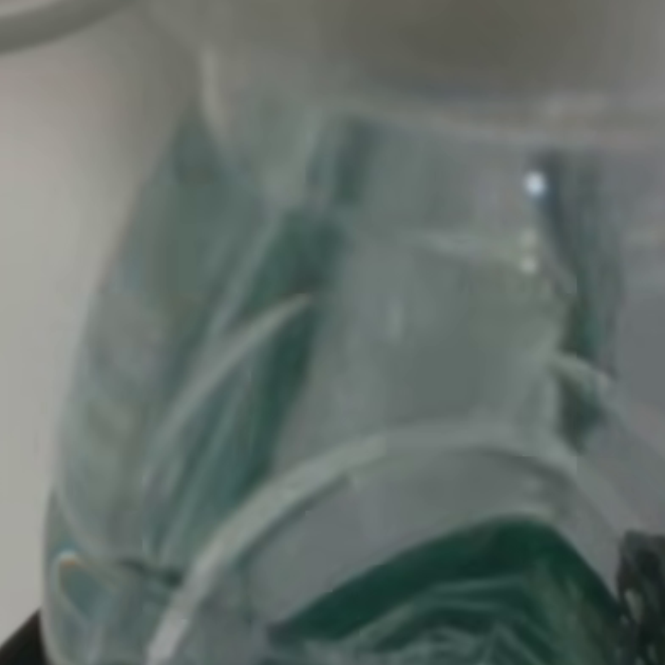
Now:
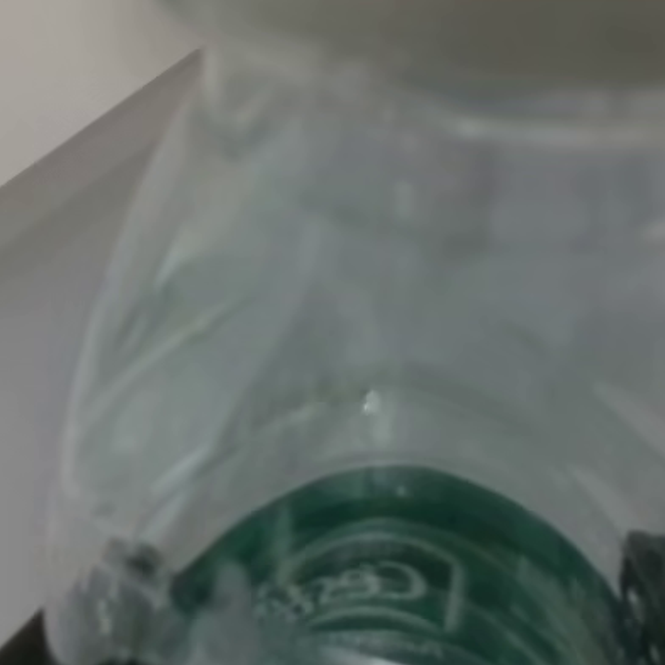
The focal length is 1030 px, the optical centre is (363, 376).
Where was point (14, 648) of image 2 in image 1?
on the gripper
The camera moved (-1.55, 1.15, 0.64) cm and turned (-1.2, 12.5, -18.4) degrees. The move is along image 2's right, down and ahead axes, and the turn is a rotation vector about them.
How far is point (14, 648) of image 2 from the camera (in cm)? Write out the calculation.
Same point in image 1: it moves with the camera, so can't triangulate
Estimated depth ≈ 9.9 cm
